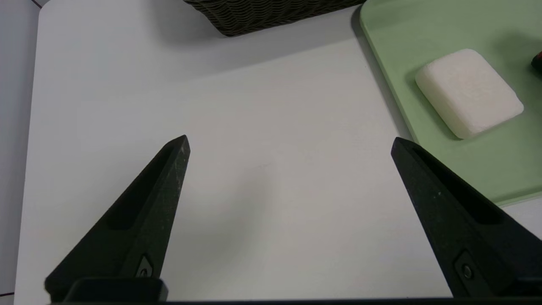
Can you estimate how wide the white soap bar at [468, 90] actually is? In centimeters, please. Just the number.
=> 7
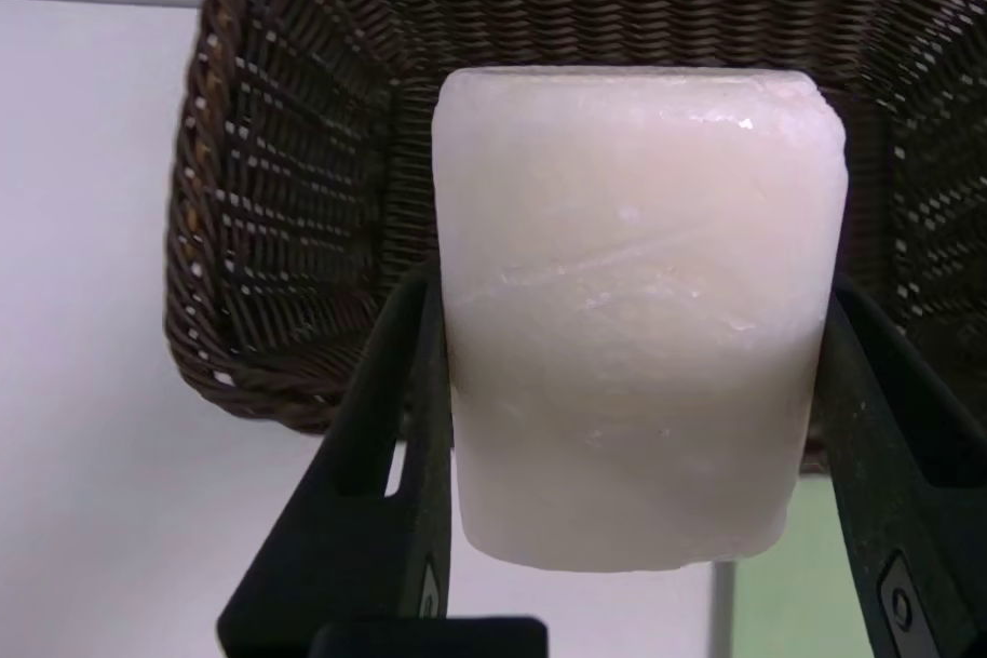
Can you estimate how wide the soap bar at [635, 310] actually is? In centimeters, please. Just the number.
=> 6
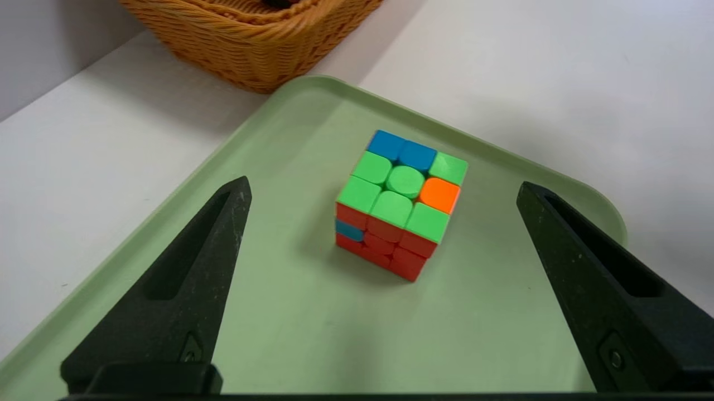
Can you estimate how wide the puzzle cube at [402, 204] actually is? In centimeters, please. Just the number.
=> 5
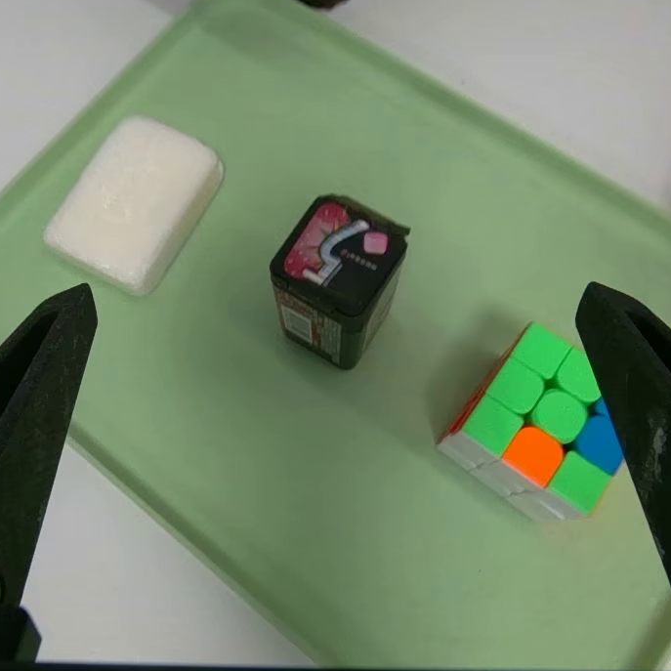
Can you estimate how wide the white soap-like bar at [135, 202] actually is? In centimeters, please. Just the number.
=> 6
